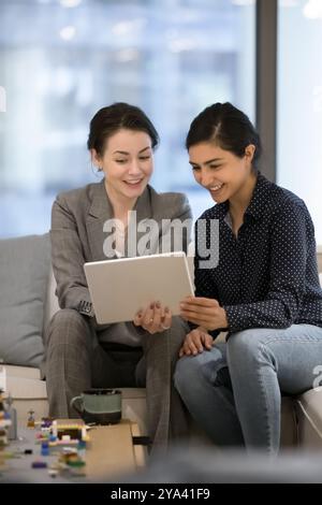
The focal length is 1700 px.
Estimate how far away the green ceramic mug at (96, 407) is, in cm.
355.0
